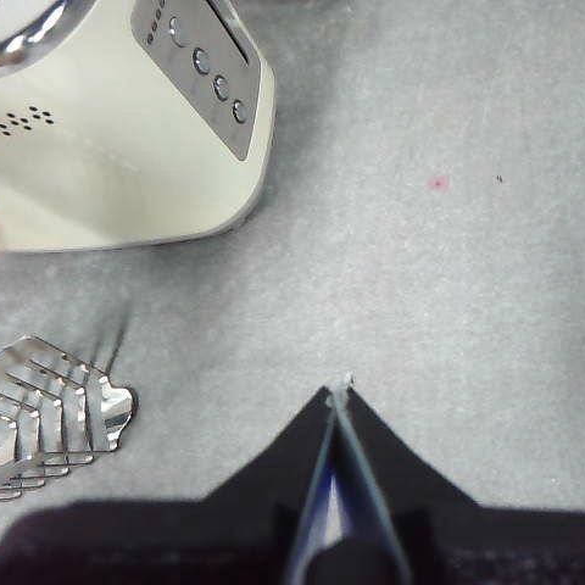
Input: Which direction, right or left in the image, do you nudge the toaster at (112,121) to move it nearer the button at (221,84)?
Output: Right.
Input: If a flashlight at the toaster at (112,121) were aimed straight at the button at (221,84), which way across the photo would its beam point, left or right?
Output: Right.
